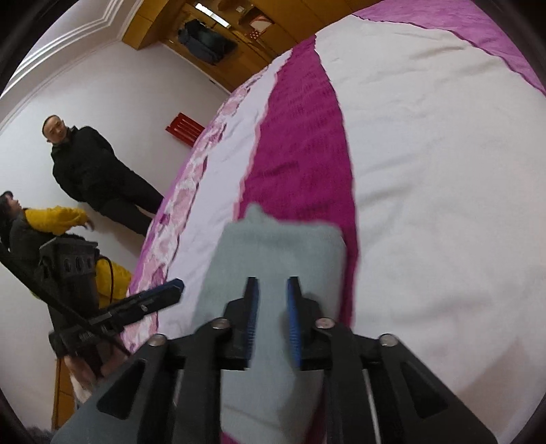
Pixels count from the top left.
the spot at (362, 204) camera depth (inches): 6.4
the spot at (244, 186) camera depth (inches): 13.2
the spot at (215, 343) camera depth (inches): 2.7
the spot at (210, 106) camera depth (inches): 98.0
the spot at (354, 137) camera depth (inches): 8.1
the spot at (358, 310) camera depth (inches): 4.8
